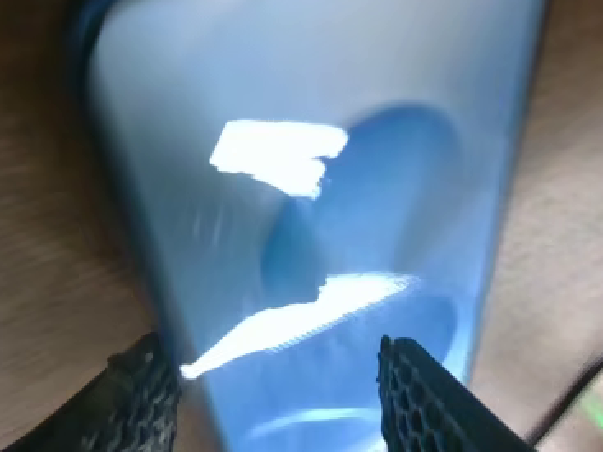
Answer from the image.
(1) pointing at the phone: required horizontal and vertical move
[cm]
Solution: right: 0 cm, then up: 5 cm
